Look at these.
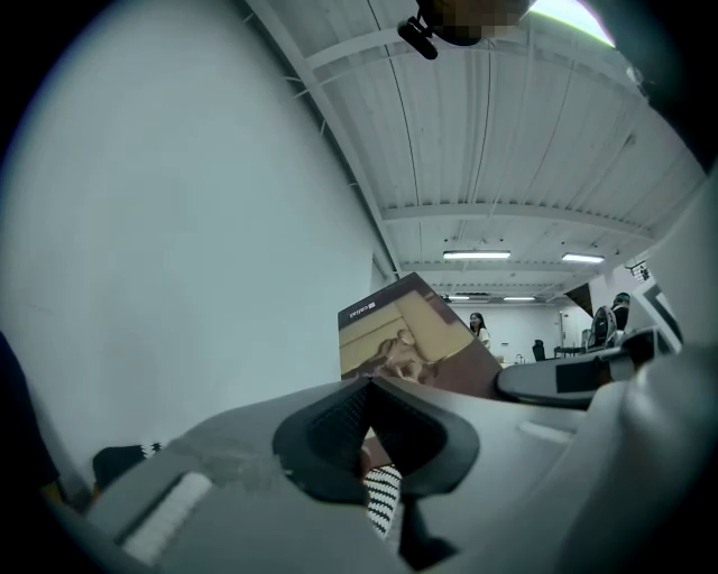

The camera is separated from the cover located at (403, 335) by 19 centimetres.
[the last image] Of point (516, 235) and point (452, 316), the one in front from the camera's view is point (452, 316).
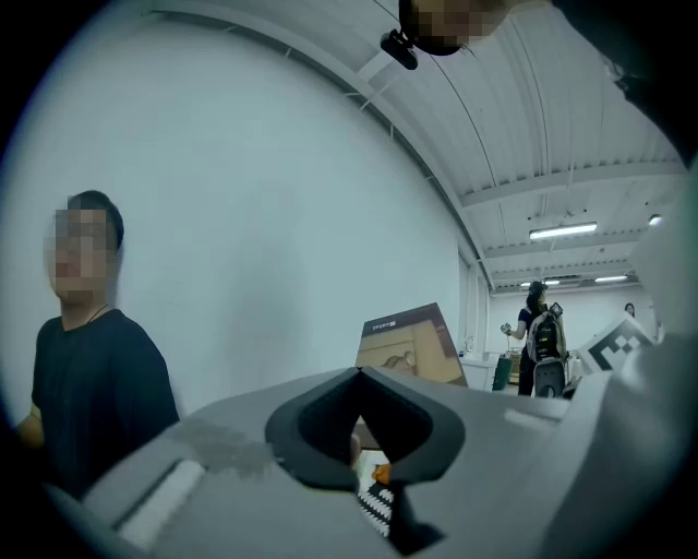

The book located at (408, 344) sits 26 centimetres from the camera.
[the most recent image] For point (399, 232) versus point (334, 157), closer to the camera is point (334, 157).
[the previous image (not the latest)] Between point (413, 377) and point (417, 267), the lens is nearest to point (413, 377).
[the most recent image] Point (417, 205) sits 131 centimetres from the camera.
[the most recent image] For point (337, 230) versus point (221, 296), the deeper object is point (337, 230).
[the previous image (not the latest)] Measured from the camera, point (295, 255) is 97 centimetres away.
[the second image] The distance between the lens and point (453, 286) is 175 centimetres.
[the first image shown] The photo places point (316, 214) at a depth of 116 centimetres.
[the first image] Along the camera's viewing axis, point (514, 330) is 373 centimetres out.
